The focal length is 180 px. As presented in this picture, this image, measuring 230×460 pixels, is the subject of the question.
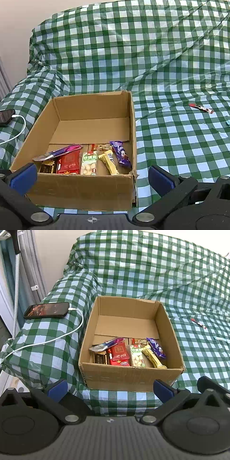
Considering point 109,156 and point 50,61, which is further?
point 50,61

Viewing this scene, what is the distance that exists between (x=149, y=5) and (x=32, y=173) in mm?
827

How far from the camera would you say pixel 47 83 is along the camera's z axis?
0.717 m

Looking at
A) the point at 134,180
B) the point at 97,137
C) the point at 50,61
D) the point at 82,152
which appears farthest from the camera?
the point at 50,61

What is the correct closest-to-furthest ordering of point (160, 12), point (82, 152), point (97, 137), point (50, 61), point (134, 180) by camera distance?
1. point (134, 180)
2. point (82, 152)
3. point (97, 137)
4. point (160, 12)
5. point (50, 61)

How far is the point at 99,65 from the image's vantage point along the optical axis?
79.9 cm

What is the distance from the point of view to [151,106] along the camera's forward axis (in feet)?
2.322

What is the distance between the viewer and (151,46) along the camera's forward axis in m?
0.750

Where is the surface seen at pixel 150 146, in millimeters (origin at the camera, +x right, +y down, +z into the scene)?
(108, 94, 533)

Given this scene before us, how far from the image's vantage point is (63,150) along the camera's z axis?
47.5 centimetres

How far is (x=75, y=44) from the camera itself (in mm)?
772

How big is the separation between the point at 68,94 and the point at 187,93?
54.6 centimetres

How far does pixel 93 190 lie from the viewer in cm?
33.1

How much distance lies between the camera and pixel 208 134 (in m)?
0.532

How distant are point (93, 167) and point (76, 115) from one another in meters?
0.266

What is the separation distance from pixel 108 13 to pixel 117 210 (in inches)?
30.17

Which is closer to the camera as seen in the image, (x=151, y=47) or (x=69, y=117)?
(x=69, y=117)

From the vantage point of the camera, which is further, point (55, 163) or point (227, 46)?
point (227, 46)

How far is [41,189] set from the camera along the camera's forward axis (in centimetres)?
34.6

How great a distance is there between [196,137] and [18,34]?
1085 mm

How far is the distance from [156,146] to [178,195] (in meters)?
0.471

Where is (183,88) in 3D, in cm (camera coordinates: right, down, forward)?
(31.4, -11.9, 76.8)

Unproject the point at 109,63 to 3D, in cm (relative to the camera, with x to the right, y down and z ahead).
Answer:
(-2.1, -23.6, 79.3)
